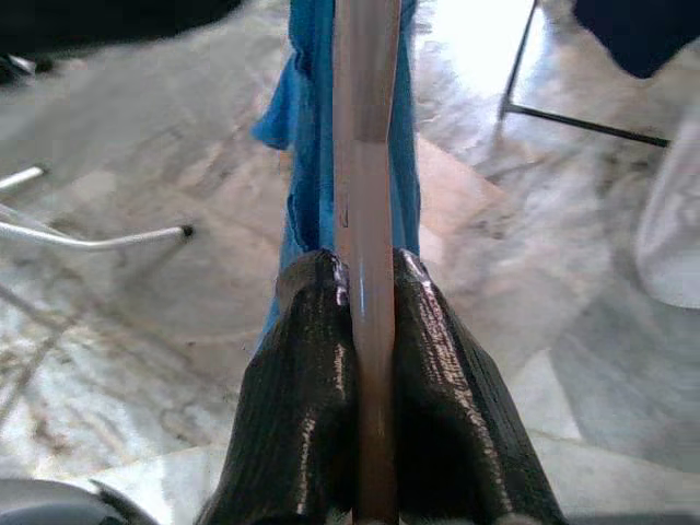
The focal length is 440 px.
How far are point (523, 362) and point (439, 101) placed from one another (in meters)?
0.771

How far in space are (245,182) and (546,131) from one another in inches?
30.93

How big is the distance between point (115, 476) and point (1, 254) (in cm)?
66.8

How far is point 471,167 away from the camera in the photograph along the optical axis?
1091mm

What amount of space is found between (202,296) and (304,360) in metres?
0.948

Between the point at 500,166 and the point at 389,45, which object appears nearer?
the point at 389,45

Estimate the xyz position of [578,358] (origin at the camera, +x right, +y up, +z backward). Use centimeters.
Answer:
(42.2, -18.9, -81.8)

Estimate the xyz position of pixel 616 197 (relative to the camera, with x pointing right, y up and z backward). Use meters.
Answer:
(0.600, 0.132, -0.995)

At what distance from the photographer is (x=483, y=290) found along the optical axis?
0.900m

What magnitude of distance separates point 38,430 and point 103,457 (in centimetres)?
15.2

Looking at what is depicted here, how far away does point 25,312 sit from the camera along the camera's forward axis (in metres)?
0.974

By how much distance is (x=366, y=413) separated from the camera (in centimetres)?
6.2

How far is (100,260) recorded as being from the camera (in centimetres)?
103.7

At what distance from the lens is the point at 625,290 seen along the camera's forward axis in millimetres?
877

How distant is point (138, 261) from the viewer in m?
1.023

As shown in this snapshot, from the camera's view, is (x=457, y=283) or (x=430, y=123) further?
(x=430, y=123)

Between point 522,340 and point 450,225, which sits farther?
point 450,225

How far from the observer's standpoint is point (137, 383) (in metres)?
0.858

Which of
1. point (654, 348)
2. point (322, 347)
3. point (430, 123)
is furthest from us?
point (430, 123)

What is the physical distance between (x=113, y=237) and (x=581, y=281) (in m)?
1.063

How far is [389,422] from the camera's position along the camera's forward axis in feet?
0.206

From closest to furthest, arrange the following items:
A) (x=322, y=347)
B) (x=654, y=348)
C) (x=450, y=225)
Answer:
(x=322, y=347), (x=654, y=348), (x=450, y=225)

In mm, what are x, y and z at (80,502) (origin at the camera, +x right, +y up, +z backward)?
(-247, -226, -403)
